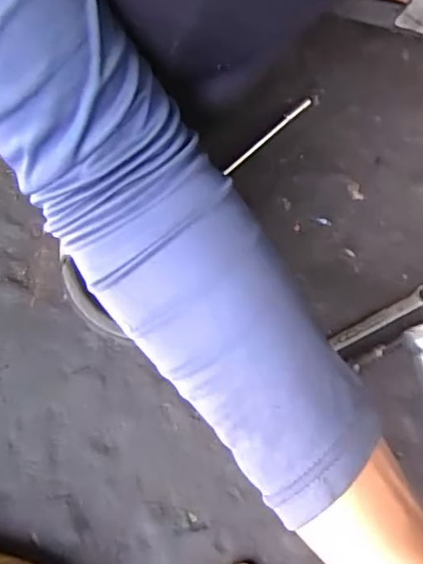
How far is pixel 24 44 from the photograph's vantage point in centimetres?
20.3

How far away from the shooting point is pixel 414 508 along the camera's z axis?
25.1 cm

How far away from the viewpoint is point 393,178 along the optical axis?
0.487m

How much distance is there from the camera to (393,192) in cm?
47.9

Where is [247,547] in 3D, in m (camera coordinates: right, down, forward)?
(0.021, 0.156, 0.344)

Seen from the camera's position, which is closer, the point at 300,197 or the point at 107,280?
the point at 107,280

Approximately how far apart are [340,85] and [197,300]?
14.98 inches

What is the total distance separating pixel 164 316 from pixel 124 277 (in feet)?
0.084

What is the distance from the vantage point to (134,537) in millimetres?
344

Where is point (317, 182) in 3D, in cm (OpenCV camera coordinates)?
(9.3, -8.7, 47.4)

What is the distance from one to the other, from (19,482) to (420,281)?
32.1cm

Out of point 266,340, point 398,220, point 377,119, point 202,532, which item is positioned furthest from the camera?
point 377,119

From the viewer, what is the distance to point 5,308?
0.403 metres

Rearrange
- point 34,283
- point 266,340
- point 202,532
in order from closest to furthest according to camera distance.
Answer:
point 266,340 < point 202,532 < point 34,283

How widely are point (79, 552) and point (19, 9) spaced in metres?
0.295

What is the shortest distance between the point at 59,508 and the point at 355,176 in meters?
0.347

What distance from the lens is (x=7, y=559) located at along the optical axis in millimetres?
315

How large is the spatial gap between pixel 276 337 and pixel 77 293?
0.587ft

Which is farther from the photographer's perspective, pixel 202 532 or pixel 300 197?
pixel 300 197

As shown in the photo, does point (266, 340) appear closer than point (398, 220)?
Yes

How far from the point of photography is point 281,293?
0.265 meters

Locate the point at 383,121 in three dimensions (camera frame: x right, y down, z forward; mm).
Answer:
(167, -157, 521)

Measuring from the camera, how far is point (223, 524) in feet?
1.144
